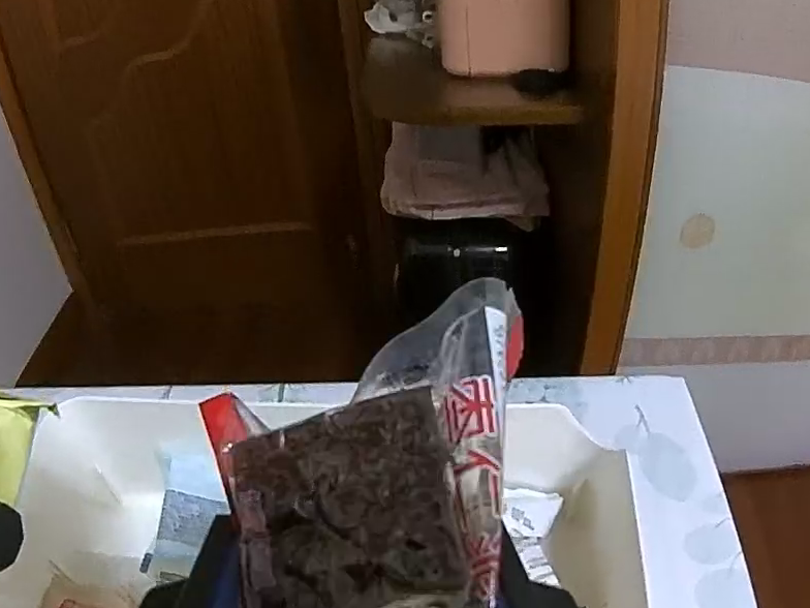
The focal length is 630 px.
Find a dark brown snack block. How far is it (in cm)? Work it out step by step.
Location: (345, 496)
Edges: (243, 534), (451, 494)
Size in pixels = √((451 − 243)² + (534 − 494)²) = 212 px
True size ≈ 3.7 cm
Distance from the camera = focal length × true size / size in pixels = 630 × 3.7 / 212 = 11.0 cm
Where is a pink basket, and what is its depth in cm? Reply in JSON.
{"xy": [500, 21], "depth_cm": 70.9}
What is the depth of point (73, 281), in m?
1.644
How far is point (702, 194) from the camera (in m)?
0.691
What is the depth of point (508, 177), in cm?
102.4
